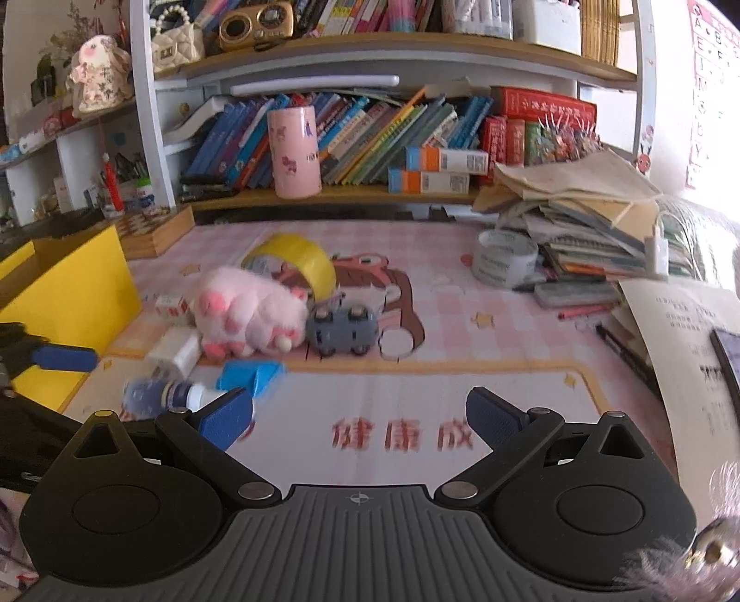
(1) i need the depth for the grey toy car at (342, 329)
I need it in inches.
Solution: 11 inches
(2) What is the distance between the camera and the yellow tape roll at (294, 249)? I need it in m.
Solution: 0.32 meters
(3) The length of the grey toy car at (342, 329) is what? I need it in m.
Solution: 0.06 meters
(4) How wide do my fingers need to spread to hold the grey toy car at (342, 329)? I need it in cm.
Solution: 4 centimeters
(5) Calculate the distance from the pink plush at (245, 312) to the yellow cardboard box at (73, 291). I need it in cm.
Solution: 20 centimeters
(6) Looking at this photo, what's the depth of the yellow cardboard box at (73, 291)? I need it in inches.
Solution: 10 inches
